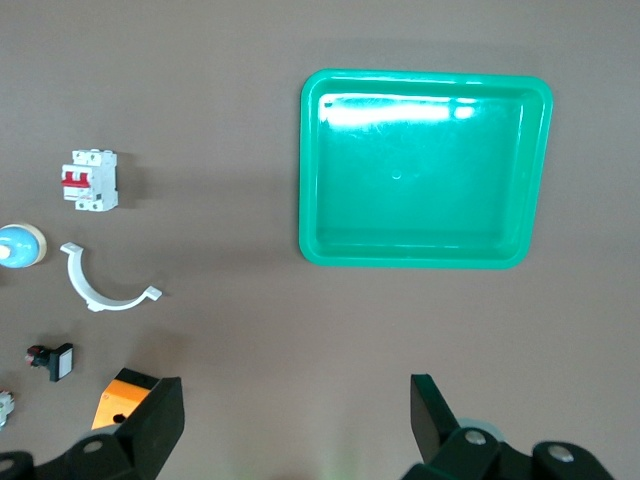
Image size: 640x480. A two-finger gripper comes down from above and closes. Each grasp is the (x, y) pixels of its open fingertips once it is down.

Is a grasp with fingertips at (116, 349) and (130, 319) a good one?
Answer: No

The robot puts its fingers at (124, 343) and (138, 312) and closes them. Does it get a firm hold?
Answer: No

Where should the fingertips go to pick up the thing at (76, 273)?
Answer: [[101, 284], [101, 315]]

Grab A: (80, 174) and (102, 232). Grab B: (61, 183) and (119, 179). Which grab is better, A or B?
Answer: B

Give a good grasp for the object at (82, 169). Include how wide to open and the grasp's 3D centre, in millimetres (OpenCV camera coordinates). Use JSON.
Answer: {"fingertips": [[59, 181], [120, 182]], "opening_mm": 80, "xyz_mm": [-306, -79, 506]}

